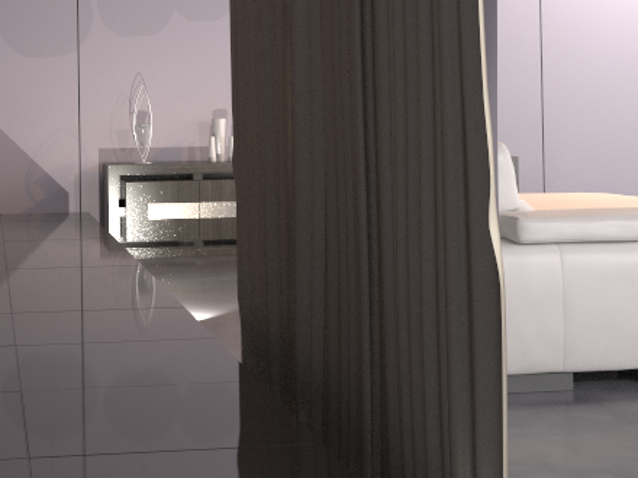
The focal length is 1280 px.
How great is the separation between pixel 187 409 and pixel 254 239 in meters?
1.05

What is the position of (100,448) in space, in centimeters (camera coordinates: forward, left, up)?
(220, 37, -35)

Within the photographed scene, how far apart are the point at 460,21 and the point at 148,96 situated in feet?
20.1

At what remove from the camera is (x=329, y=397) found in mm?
2779

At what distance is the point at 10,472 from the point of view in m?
2.05

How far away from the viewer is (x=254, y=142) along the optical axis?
3459 millimetres

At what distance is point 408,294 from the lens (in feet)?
7.27

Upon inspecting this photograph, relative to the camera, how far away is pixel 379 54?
2.33 meters

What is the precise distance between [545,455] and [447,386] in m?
1.34

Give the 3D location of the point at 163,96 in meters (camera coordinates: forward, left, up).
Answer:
(7.89, 0.96, 0.88)

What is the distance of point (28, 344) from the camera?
3155mm

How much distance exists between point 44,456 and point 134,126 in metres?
5.57

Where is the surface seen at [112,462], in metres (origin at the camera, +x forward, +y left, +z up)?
(2.12, 0.34, -0.36)

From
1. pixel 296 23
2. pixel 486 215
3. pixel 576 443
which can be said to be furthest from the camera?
pixel 576 443

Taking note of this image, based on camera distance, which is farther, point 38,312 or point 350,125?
point 38,312

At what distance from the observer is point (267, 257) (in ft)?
10.8

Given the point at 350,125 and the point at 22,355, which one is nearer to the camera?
the point at 350,125

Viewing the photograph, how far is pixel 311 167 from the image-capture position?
294cm

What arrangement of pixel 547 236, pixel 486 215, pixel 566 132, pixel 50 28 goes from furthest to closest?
1. pixel 566 132
2. pixel 50 28
3. pixel 547 236
4. pixel 486 215

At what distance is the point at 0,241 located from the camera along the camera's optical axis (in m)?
5.62

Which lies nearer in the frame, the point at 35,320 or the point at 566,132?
the point at 35,320

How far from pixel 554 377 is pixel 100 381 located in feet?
5.89

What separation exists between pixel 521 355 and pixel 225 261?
358 centimetres
